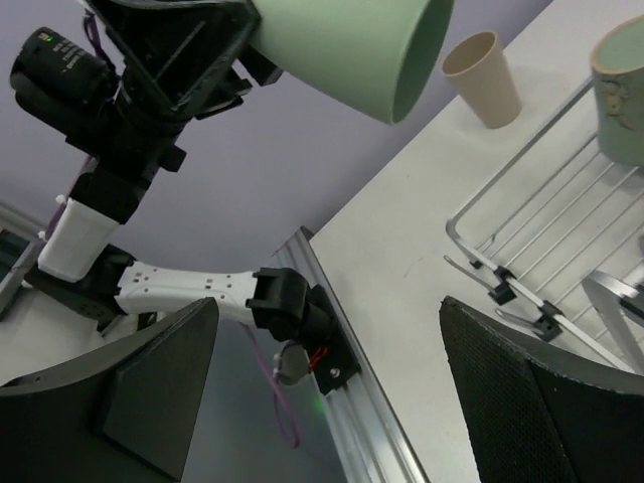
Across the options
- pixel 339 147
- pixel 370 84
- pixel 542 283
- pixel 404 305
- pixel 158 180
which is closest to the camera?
pixel 370 84

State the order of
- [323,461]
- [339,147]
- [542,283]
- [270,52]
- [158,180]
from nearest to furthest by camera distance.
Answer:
[270,52], [542,283], [323,461], [158,180], [339,147]

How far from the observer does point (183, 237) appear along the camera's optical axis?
79.7 centimetres

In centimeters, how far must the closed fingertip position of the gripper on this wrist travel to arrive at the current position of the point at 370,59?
11.7

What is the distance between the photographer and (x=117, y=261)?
1.614ft

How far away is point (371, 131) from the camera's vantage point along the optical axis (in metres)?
0.795

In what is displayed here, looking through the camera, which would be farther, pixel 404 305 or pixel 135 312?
pixel 404 305

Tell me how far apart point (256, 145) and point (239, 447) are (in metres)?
0.524

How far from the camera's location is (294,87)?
708 mm

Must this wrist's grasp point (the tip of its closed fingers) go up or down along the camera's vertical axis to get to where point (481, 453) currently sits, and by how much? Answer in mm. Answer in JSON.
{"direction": "down", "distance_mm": 38}

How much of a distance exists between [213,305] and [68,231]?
33.0 centimetres

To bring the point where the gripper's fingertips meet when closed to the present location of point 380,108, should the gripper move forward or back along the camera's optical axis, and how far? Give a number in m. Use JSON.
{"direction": "forward", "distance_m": 0.053}

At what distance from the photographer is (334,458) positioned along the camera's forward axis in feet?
1.656

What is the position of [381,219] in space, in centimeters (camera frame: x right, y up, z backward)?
(9.3, 5.0, -71.0)

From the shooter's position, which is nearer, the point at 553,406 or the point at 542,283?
the point at 553,406

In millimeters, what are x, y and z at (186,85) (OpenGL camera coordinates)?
(-85, 97, -233)

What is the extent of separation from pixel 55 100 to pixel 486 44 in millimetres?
554

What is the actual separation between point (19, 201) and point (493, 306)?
0.777 metres

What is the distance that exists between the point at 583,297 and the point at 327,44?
37.6cm

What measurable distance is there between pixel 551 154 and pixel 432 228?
192 mm

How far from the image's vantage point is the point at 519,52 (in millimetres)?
703

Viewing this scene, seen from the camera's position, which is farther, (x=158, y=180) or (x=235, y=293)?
(x=158, y=180)

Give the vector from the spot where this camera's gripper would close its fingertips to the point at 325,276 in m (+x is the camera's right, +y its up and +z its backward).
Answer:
(-0.007, -0.034, -0.582)

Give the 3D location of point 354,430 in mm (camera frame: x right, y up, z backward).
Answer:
(32, -235, -508)

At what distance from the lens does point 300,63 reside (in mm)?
211

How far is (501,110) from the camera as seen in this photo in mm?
604

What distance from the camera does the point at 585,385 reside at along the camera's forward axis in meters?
0.062
